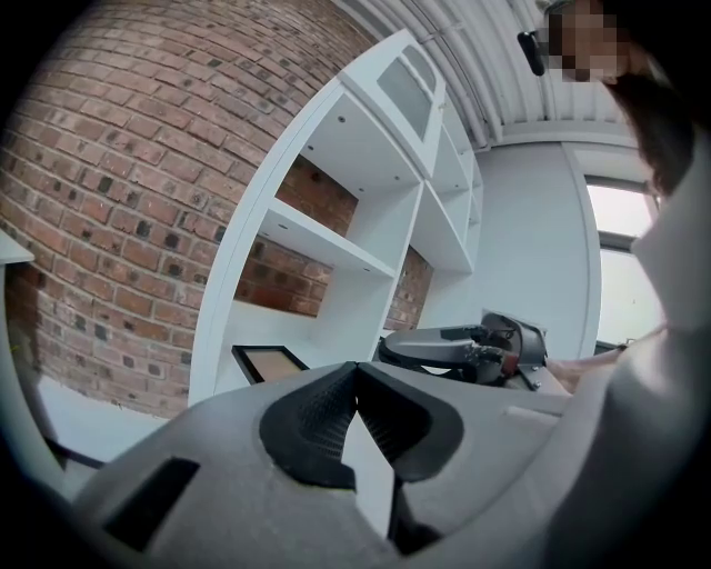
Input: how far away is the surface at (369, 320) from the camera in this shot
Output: 34.1 cm.
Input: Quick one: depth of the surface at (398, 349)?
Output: 13.3 cm.
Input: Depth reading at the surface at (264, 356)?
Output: 26.3 cm.
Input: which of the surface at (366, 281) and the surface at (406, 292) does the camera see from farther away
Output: The surface at (406, 292).
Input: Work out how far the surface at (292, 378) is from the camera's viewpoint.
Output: 8.1 cm.
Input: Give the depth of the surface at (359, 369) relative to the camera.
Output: 9.7 cm.
